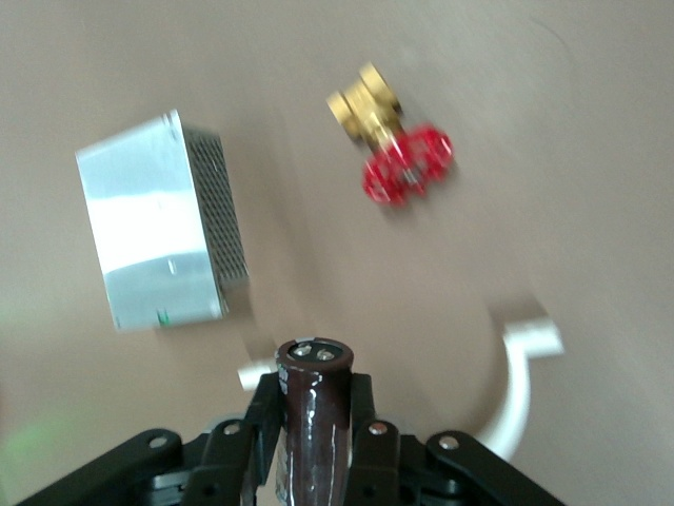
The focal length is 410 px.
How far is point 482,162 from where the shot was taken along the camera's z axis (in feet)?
0.757

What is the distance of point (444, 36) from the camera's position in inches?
9.05

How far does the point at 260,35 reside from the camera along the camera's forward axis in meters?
0.269

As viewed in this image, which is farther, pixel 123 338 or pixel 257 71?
pixel 123 338

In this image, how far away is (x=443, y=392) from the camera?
0.830 ft

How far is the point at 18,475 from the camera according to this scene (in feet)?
1.360

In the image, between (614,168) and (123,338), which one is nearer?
(614,168)

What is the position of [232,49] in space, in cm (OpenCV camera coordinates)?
(-7.4, -14.2, 27.7)

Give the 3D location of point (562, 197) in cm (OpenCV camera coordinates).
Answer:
(12.0, -3.2, 21.9)

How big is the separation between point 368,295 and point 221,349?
0.411 ft

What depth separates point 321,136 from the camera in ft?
0.860

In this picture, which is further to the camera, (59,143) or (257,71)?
(59,143)

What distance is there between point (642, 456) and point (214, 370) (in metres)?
0.278

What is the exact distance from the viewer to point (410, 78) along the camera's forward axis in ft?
0.784

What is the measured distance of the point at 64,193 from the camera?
34.8cm

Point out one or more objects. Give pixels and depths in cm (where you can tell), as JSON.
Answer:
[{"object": "dark brown capacitor", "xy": [313, 421], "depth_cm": 14.9}, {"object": "silver mesh box", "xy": [158, 237]}, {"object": "red-handled brass valve", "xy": [392, 147], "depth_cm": 20.3}]

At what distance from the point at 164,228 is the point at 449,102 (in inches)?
7.65

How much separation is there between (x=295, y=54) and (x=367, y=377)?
0.688ft
